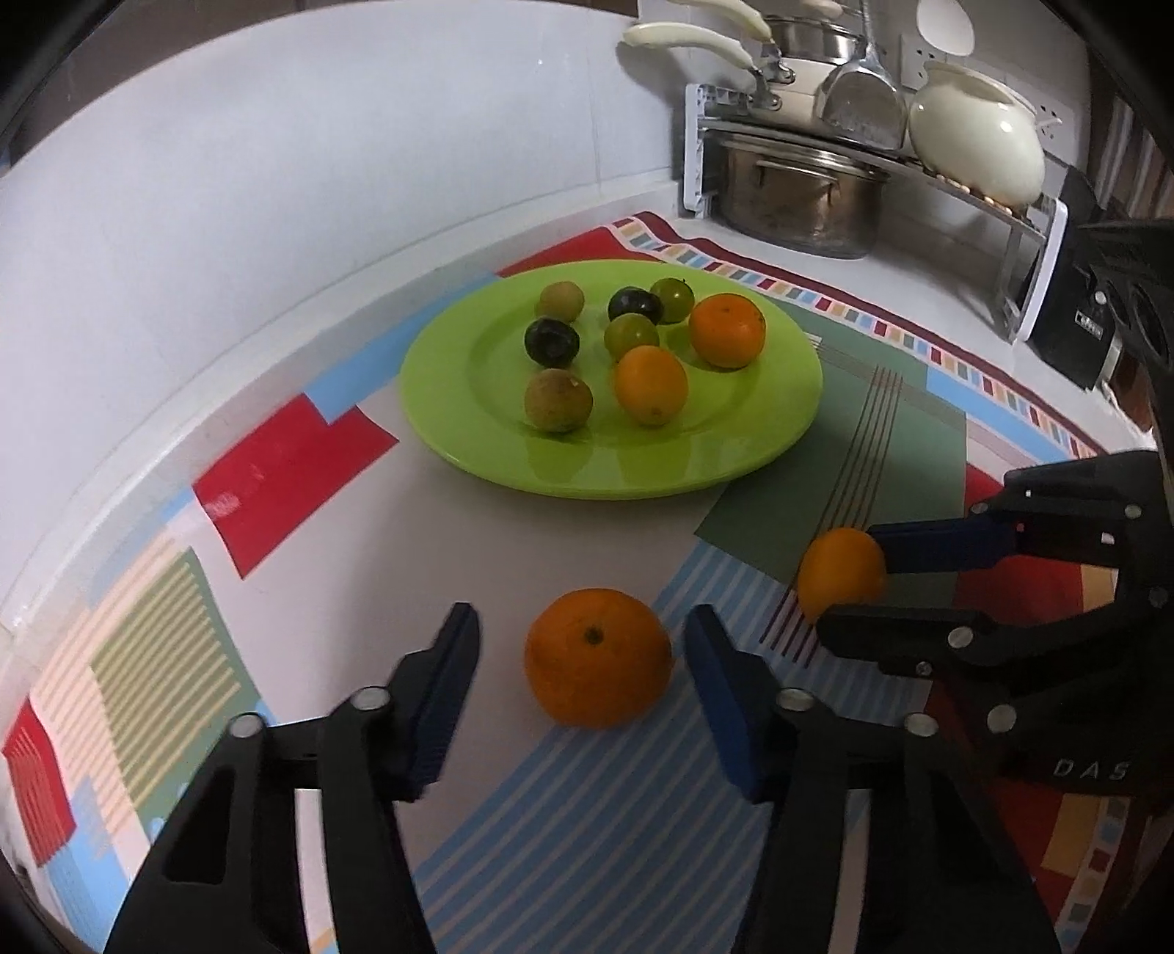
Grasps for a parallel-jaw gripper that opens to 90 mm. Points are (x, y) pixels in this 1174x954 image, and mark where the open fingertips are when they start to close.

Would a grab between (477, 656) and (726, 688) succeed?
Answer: Yes

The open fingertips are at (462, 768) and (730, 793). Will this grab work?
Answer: No

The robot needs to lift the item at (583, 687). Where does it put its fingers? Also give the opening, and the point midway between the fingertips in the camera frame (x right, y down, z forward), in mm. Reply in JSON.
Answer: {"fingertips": [[495, 677], [702, 660]], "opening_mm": 61, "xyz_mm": [5, 51, 125]}

